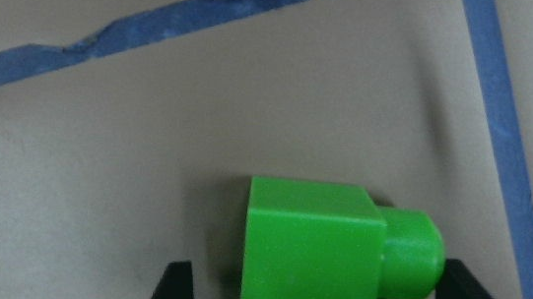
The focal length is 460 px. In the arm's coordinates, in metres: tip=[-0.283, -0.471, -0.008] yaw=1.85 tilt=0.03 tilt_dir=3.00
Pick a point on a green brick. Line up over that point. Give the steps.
Green brick: pixel (306, 260)
Spot straight below the gripper: (312, 275)
Error right in the picture: about -0.004 m
Error up in the picture: about 0.020 m
Picture right, in the arm's axes = (cos(yaw), sin(yaw)) = (cos(1.85), sin(1.85)) = (-0.276, 0.961)
Picture up, in the arm's axes = (-sin(yaw), cos(yaw)) = (-0.961, -0.276)
Move = error right * picture right + error up * picture up = -0.004 * (-0.276, 0.961) + 0.020 * (-0.961, -0.276) = (-0.018, -0.009) m
New position = tip + move = (-0.283, -0.471) + (-0.018, -0.009) = (-0.301, -0.480) m
Length of the move = sqrt((-0.018)^2 + (-0.009)^2) = 0.02012 m
Lined up before the move (within 0.02 m)? 0.02012 >= 0.02, so no
